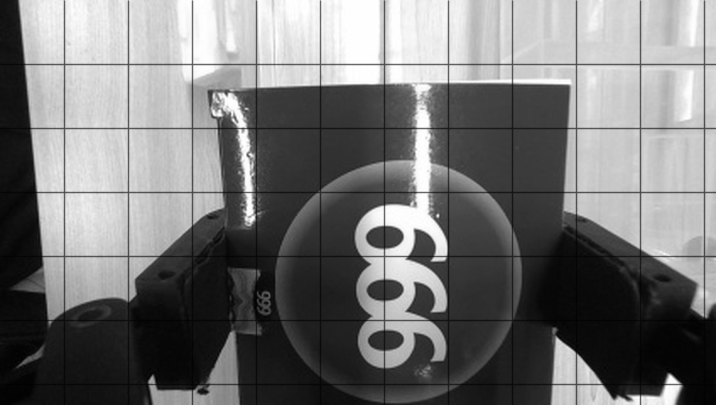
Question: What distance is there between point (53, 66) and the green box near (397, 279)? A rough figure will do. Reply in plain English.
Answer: The green box near (397, 279) lies at a distance from point (53, 66) of about 28 centimetres.

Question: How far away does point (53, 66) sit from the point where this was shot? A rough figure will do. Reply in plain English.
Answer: In this image, the depth of point (53, 66) is roughly 23 centimetres.

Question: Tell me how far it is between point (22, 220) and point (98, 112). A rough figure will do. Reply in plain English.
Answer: Point (22, 220) and point (98, 112) are 14 centimetres apart.

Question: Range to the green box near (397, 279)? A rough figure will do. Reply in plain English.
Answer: The depth of the green box near (397, 279) is 8 centimetres.

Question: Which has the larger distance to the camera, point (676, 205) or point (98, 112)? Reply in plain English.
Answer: Of the pair point (676, 205) and point (98, 112), the one farther out is point (676, 205).

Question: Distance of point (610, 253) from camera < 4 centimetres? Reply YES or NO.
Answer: NO

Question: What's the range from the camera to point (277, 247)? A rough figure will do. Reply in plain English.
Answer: The camera is separated from point (277, 247) by 8 centimetres.

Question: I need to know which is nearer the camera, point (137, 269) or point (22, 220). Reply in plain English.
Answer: Between point (137, 269) and point (22, 220), the one more in the foreground is point (137, 269).

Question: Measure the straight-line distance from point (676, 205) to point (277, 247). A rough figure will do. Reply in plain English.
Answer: The real-world distance between point (676, 205) and point (277, 247) is approximately 37 centimetres.

